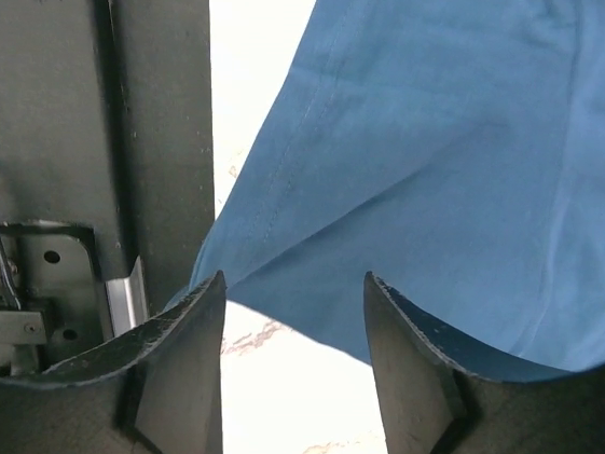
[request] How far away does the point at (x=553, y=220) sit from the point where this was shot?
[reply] 195 millimetres
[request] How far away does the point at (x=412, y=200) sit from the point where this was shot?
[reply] 182 millimetres
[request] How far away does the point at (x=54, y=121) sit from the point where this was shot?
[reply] 155 millimetres
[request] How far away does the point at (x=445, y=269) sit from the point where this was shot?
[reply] 201 millimetres
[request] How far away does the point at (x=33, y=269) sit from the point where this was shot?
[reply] 175 millimetres
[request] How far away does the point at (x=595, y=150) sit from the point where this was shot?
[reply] 180 millimetres
